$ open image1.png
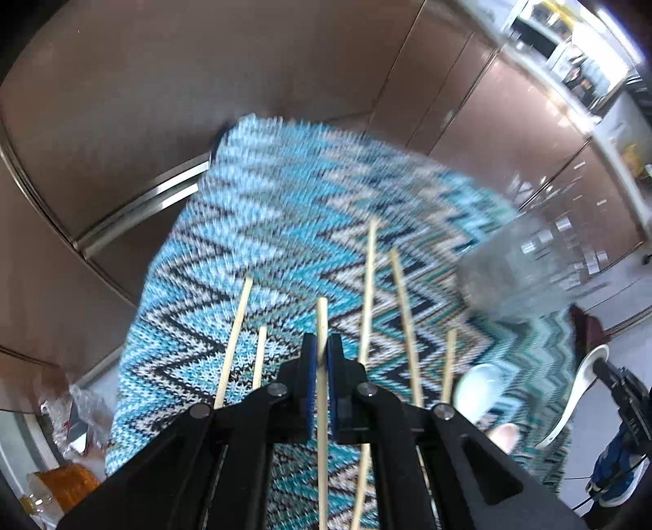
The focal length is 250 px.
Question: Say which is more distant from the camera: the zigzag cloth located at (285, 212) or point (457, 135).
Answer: point (457, 135)

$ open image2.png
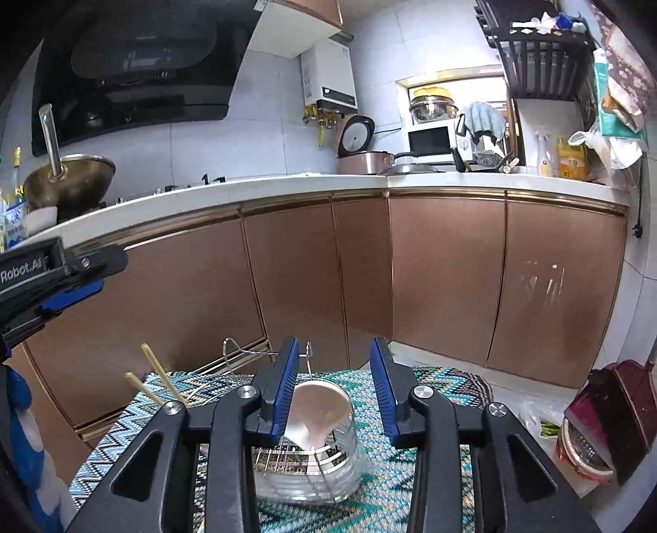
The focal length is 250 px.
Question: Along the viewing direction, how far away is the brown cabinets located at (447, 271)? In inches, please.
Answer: roughly 33 in

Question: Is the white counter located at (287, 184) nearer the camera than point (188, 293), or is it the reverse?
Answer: point (188, 293)

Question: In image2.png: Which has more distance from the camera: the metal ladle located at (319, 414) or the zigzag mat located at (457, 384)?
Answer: the zigzag mat

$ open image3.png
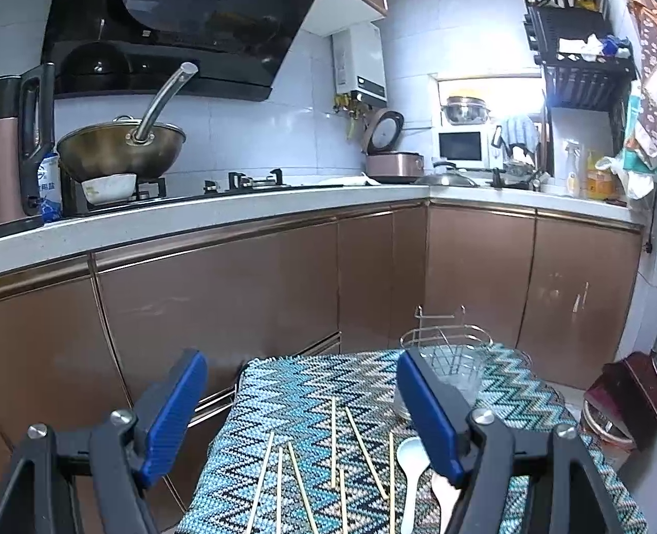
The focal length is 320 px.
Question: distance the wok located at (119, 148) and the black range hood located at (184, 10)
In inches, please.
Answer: roughly 19 in

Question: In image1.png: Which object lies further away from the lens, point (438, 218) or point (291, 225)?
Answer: point (438, 218)

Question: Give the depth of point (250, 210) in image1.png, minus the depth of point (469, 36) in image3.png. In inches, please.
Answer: -44 in

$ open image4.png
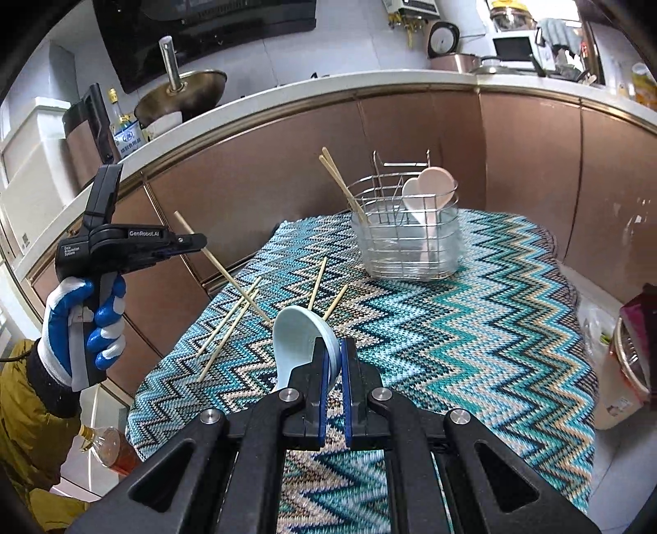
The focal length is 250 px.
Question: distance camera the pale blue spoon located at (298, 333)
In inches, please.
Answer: roughly 5 in

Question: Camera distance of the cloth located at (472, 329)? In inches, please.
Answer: roughly 10 in

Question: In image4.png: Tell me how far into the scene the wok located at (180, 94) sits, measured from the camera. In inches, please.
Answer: roughly 18 in

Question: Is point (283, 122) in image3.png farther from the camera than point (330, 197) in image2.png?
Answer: yes

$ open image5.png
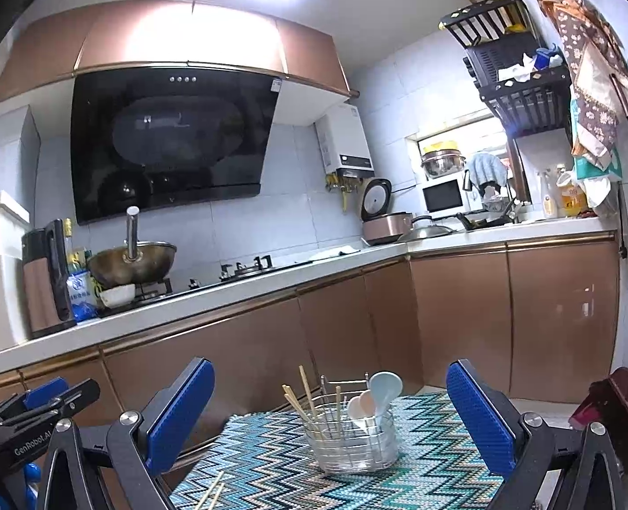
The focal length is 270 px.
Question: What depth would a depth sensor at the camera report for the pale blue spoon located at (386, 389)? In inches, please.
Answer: roughly 14 in

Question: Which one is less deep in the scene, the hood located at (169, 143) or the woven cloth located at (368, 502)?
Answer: the woven cloth

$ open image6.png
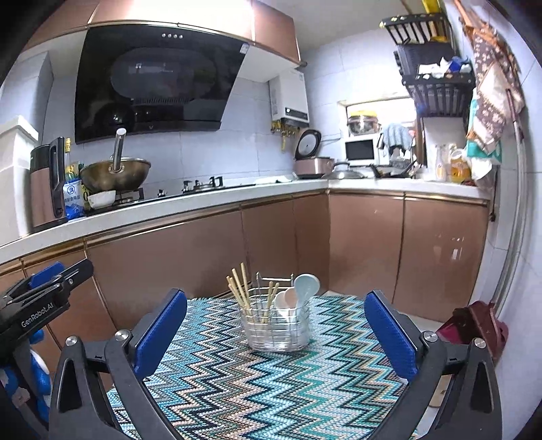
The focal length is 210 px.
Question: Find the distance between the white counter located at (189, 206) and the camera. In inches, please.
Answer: roughly 25 in

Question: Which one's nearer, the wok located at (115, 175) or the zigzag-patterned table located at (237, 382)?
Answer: the zigzag-patterned table

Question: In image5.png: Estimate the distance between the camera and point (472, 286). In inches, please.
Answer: roughly 37 in

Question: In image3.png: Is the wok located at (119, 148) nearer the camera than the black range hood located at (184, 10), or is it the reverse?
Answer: the wok

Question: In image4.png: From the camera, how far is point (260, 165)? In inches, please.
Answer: roughly 21 in

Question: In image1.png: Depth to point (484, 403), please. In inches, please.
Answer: roughly 7 in

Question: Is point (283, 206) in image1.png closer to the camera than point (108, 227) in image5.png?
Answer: yes

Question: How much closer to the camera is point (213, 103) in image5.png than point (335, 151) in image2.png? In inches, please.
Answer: 21 in

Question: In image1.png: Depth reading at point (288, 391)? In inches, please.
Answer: roughly 3 in

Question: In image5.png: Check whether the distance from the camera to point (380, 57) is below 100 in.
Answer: yes

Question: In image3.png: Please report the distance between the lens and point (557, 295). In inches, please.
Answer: roughly 37 in

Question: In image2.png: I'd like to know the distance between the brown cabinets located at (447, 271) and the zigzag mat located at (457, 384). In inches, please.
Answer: roughly 23 in

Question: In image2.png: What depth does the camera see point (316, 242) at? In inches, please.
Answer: roughly 27 in

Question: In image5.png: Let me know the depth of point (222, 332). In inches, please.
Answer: roughly 25 in

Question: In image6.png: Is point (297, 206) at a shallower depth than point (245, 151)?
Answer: yes

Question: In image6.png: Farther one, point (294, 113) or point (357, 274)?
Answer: point (294, 113)

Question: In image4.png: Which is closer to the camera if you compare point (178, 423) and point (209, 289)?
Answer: point (178, 423)

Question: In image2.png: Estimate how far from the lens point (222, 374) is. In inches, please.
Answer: roughly 21 in

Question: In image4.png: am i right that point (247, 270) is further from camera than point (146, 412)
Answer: yes

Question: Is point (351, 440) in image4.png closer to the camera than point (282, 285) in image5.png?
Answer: yes

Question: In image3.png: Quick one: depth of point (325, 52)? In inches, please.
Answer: roughly 56 in

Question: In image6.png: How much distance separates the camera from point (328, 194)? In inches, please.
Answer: roughly 46 in

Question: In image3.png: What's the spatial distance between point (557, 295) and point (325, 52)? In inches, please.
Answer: roughly 63 in

